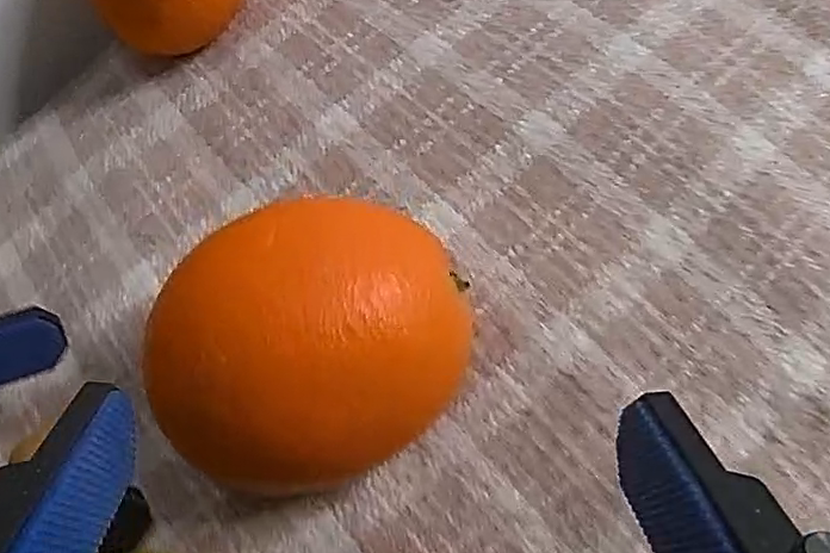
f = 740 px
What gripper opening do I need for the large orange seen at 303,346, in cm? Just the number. 7.2
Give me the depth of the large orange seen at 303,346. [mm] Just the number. 140
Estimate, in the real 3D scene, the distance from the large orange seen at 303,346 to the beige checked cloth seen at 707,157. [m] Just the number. 0.122
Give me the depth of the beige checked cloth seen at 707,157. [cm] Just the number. 18.7
